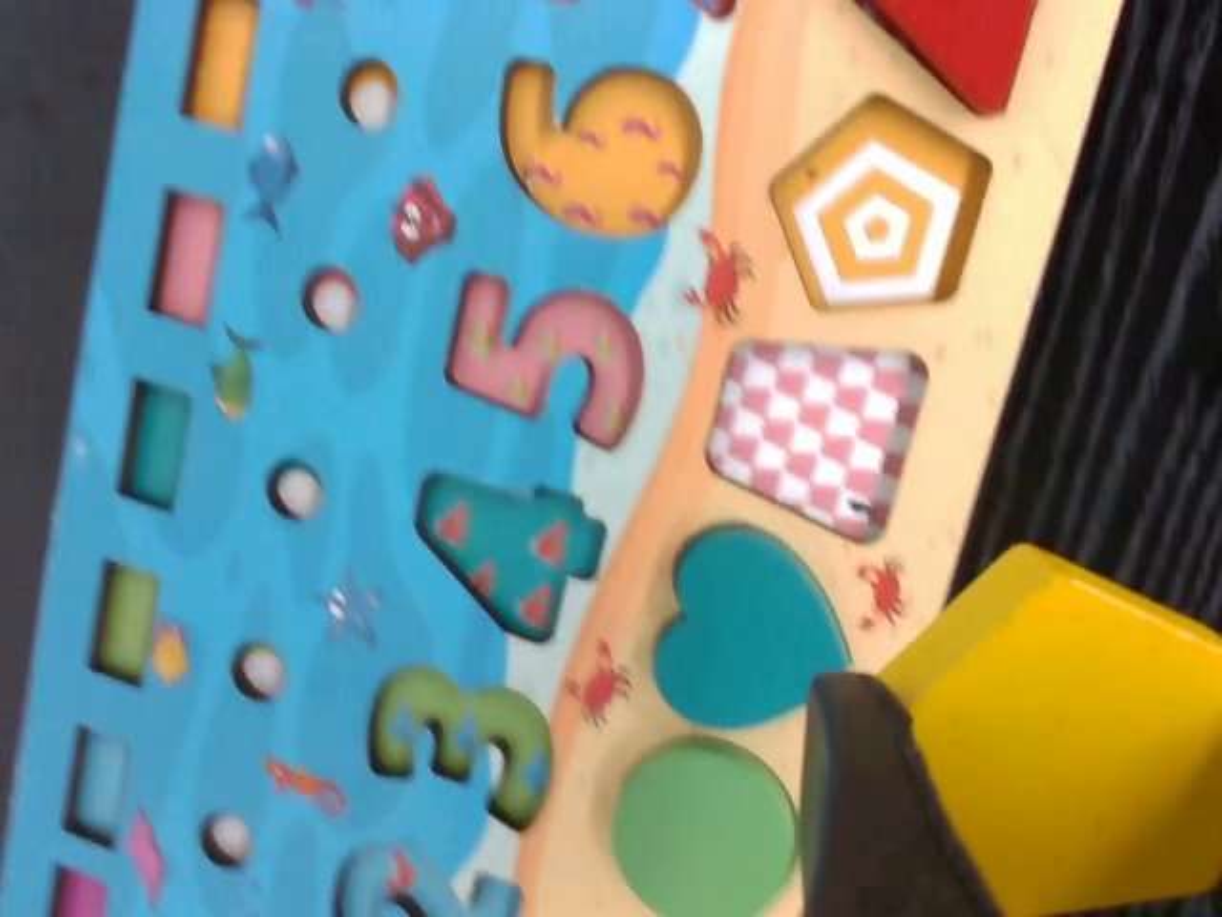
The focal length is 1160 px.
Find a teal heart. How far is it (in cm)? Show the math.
Location: (751, 631)
Edge pixels: (682, 548), (785, 711)
Apparent span = sqrt((785 - 682)^2 + (711 - 548)^2) = 193 px
True span: about 3.6 cm
Depth = focal length * true span / apparent span = 1160 * 3.6 / 193 = 21.6 cm
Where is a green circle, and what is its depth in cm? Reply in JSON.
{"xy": [703, 833], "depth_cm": 22.2}
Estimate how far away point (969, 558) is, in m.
0.209
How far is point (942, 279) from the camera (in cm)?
20.5
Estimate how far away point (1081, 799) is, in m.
0.112
